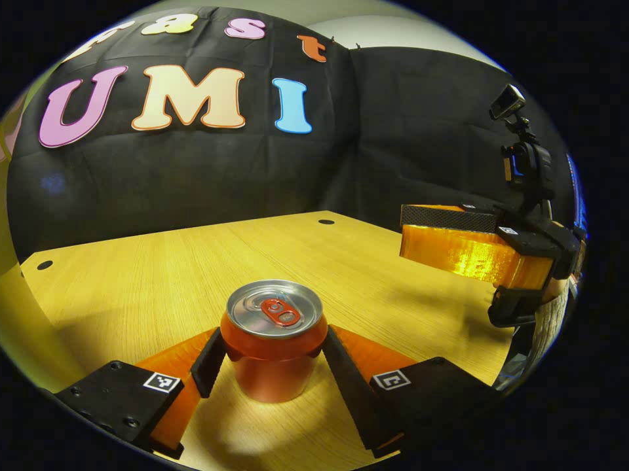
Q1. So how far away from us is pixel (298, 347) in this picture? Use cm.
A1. 8.6 centimetres

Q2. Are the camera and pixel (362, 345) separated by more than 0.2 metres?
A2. no

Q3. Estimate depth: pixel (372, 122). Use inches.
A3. 31.0 inches

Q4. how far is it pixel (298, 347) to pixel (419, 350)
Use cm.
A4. 19.2 centimetres

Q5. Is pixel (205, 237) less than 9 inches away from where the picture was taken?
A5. no

